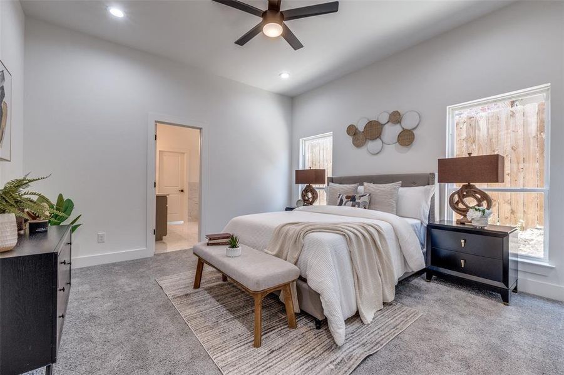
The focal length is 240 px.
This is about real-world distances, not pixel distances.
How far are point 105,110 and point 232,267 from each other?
303 centimetres

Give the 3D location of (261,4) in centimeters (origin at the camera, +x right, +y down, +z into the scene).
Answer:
(-22, -194, 258)

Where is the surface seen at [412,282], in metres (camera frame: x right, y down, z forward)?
(1.45, 1.06, 2.71)

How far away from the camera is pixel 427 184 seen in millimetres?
3180

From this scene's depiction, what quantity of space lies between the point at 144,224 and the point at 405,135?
4001mm

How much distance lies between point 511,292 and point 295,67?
3999 mm

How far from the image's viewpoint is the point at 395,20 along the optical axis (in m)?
2.85

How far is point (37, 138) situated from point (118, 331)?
262cm

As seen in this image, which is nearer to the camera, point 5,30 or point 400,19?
point 5,30

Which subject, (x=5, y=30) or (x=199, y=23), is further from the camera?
(x=199, y=23)

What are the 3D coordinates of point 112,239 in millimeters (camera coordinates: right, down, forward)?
(-2343, 722, 3381)

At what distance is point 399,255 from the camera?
241cm

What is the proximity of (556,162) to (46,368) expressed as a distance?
4.27 metres

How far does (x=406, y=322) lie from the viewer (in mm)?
1897

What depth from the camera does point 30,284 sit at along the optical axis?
1.24 meters

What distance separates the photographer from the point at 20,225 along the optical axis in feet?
5.75

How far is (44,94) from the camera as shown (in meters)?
2.94

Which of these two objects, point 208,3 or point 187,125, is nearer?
point 208,3

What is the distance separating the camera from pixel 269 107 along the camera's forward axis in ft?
16.7

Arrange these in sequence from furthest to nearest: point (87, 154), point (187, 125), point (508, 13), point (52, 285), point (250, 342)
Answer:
point (187, 125), point (87, 154), point (508, 13), point (250, 342), point (52, 285)

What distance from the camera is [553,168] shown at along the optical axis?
93.1 inches

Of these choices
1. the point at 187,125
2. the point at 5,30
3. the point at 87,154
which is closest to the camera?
the point at 5,30

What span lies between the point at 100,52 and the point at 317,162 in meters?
3.84
